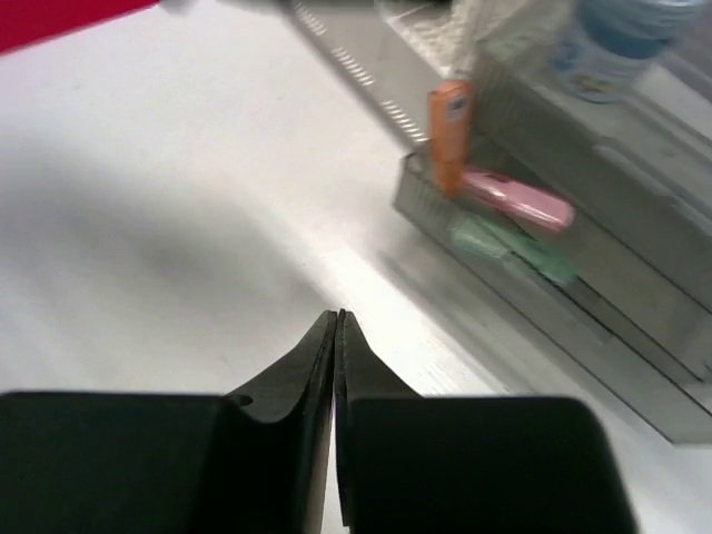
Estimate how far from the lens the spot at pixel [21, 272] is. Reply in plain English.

The spot at pixel [21, 272] sits about 13.0 inches away.

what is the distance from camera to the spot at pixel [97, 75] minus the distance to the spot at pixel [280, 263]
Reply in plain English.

Roughly 2.3 inches farther from the camera.

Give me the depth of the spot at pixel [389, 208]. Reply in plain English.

It's roughly 14.9 inches from the lens.

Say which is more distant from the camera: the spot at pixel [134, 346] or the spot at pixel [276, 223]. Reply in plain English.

The spot at pixel [276, 223] is the more distant one.

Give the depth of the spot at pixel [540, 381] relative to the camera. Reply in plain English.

That's 13.0 inches.

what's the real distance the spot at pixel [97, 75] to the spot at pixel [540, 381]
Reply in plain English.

Looks like 18.8 inches.

